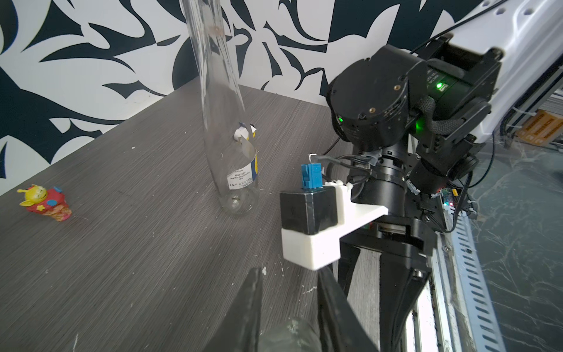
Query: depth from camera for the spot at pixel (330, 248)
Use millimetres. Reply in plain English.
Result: From where the picture was taken, the spot at pixel (330, 248) is about 126 millimetres away.
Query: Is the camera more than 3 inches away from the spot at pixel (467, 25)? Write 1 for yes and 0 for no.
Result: 1
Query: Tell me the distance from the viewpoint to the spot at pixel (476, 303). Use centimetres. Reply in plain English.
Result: The spot at pixel (476, 303) appears at a camera distance of 29.7 centimetres.
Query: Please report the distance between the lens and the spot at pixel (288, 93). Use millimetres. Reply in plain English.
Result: The spot at pixel (288, 93) lies at roughly 749 millimetres from the camera.
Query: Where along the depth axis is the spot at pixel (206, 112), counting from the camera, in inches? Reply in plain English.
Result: The spot at pixel (206, 112) sits 9.4 inches from the camera.
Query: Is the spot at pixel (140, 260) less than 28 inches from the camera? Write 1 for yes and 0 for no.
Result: 1
